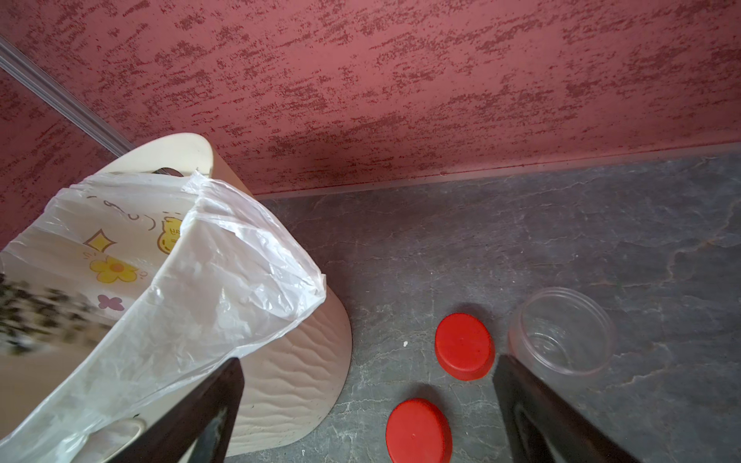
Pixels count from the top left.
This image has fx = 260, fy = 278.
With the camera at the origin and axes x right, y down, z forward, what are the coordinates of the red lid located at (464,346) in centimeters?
(11.7, 13.3, 31.0)
